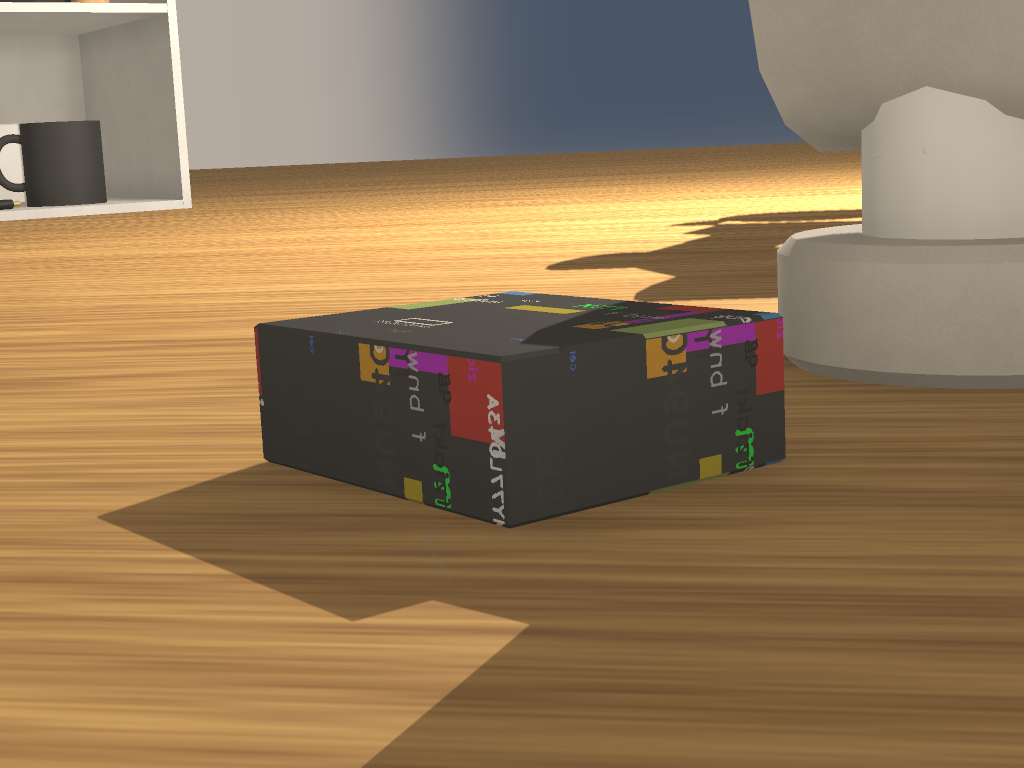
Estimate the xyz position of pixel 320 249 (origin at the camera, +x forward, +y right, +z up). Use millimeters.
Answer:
(977, -122, 86)

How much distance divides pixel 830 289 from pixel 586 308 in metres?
0.096

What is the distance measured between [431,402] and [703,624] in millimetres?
84

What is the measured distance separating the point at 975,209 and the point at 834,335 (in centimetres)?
4.7

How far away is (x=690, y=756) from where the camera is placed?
164 mm

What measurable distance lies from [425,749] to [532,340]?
0.385 ft

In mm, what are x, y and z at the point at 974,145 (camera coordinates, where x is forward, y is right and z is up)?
(383, 116, 60)

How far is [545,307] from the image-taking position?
1.072 feet

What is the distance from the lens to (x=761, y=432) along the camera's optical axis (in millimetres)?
298

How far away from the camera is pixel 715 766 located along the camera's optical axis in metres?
0.161

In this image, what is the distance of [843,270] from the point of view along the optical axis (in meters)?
0.386

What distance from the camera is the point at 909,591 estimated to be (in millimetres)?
217

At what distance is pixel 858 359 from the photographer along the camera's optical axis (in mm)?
386

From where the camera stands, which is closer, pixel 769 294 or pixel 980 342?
pixel 980 342

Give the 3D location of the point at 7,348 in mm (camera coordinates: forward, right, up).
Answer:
(544, -179, 13)

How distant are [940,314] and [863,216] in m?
0.055

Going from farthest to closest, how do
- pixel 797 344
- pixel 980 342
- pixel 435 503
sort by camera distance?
pixel 797 344, pixel 980 342, pixel 435 503

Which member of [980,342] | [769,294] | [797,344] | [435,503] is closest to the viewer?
[435,503]

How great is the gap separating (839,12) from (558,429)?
7.03 inches

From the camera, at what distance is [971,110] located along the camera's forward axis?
382 millimetres

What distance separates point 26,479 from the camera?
32.1 centimetres

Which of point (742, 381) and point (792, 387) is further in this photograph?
point (792, 387)
